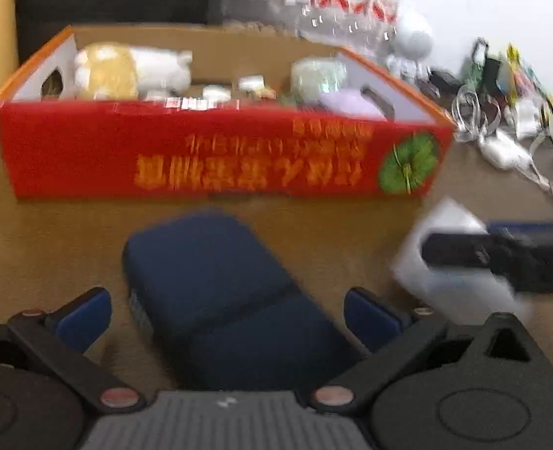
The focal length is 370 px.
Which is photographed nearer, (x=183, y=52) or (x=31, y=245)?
(x=31, y=245)

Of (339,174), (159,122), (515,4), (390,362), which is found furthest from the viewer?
(515,4)

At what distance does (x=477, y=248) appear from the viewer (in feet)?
0.450

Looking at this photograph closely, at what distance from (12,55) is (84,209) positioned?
236 millimetres

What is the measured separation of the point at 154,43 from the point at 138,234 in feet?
0.874

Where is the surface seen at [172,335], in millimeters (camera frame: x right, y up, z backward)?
(-40, -44, -136)

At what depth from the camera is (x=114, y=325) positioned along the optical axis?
0.153 m

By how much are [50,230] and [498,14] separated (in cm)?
84.6

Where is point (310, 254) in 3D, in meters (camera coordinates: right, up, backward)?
(0.020, -0.017, -0.218)

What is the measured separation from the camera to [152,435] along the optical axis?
50 millimetres

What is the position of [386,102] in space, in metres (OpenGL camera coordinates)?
(0.110, 0.117, -0.337)

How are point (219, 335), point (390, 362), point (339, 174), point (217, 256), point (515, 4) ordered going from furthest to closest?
1. point (515, 4)
2. point (339, 174)
3. point (217, 256)
4. point (219, 335)
5. point (390, 362)

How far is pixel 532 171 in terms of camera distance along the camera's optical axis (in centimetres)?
43.2

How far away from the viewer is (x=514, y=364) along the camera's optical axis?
6.5 cm

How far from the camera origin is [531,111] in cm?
56.1

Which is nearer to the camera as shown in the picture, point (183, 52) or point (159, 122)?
point (159, 122)

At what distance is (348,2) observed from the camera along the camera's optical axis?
0.478 m

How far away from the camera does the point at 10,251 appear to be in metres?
0.165

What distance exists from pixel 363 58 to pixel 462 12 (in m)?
0.410

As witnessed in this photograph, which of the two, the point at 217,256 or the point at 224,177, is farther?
the point at 224,177

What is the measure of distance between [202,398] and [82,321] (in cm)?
7.0

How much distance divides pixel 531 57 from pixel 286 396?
3.163 feet

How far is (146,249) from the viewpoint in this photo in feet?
0.530
